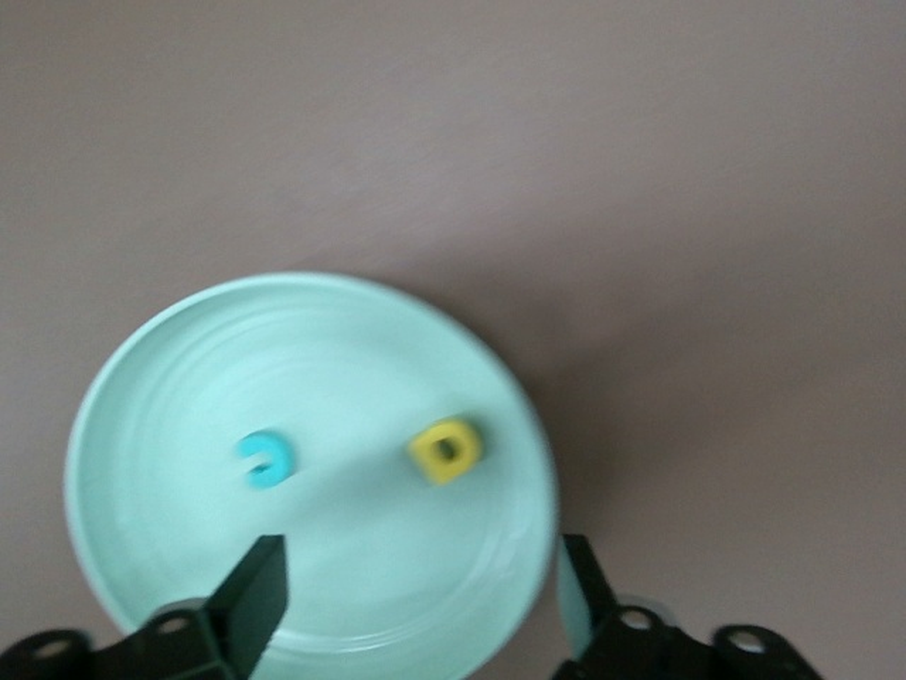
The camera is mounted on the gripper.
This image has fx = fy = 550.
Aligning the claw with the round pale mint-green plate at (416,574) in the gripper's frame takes 0.8 centimeters to the left and 4.7 centimeters down.
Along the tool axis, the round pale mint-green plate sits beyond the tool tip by 7.8 centimeters.
